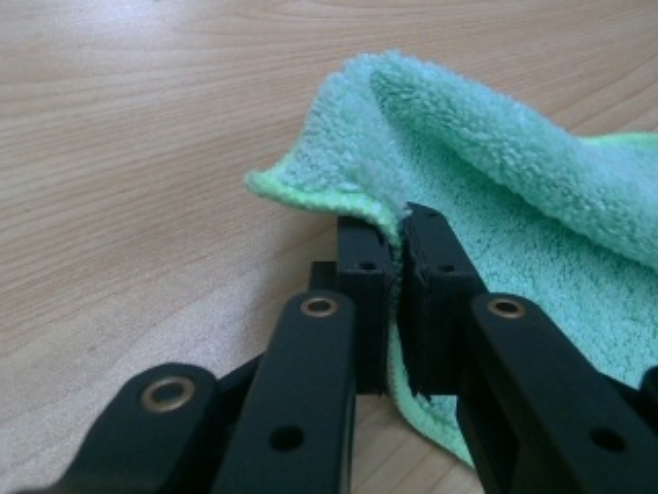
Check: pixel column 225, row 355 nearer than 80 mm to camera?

Nope.

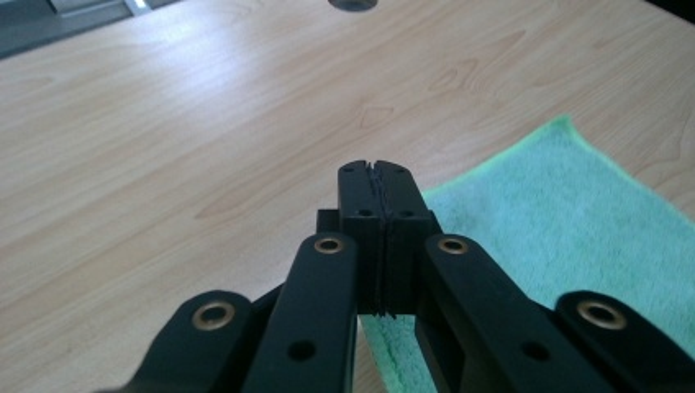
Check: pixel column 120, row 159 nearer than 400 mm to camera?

Yep.

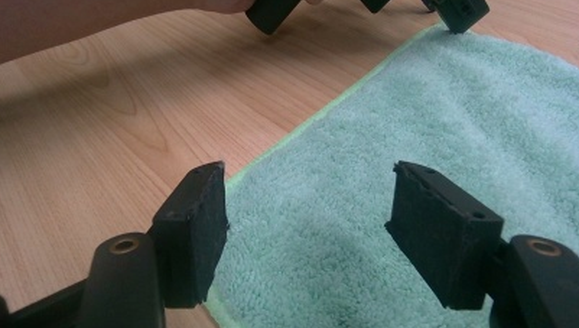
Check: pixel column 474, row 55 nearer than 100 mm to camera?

Nope.

